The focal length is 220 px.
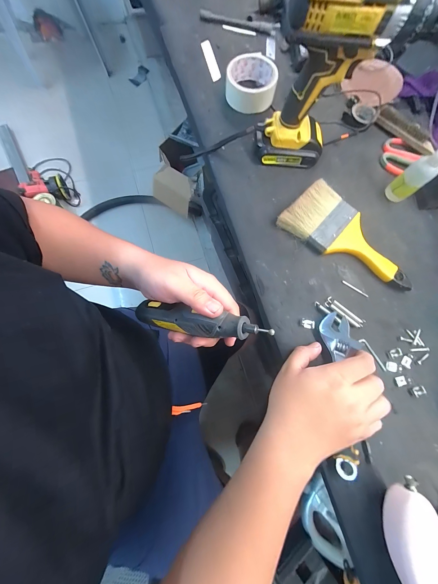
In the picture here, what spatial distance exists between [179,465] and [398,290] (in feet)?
1.657

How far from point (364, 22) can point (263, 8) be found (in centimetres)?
43.6

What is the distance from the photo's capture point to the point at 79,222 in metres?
0.317

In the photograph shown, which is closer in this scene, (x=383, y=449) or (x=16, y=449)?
(x=16, y=449)

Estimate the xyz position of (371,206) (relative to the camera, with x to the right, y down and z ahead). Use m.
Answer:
(0.263, -0.147, 0.379)

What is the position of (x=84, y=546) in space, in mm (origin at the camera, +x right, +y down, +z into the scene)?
(-111, 210, 181)

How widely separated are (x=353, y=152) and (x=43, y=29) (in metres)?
2.163

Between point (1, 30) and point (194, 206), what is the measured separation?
4.980ft

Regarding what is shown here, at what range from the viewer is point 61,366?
207mm

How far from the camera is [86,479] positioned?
0.199 metres

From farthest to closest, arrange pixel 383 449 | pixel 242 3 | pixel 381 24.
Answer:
1. pixel 242 3
2. pixel 383 449
3. pixel 381 24

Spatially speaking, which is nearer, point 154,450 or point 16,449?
point 16,449

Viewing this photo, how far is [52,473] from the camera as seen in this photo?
6.72 inches

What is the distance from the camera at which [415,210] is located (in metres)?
0.392

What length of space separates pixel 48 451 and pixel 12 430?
0.034 meters

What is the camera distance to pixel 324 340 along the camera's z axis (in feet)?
1.033

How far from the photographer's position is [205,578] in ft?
0.718

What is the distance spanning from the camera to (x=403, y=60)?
1.511ft

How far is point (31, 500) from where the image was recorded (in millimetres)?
149

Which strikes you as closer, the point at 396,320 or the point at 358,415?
the point at 358,415

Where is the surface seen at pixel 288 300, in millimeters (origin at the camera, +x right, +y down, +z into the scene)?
(108, 13, 341)

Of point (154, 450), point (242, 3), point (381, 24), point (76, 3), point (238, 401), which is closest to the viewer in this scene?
point (381, 24)

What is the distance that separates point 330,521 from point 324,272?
0.613m
